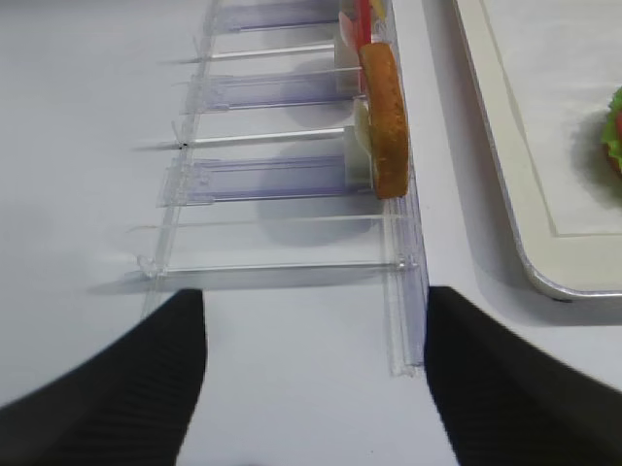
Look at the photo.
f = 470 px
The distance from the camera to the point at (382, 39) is 44.1 centimeters.
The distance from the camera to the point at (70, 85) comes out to 45.0 centimeters.
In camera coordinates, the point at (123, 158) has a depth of 38.9 centimeters.
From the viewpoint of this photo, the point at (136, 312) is 30.8 centimeters away.
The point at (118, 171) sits 38.1 centimeters from the camera.
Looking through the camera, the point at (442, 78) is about 40.5 centimeters away.
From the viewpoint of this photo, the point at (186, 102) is 42.0 centimeters away.
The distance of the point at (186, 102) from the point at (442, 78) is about 22.3 centimeters.
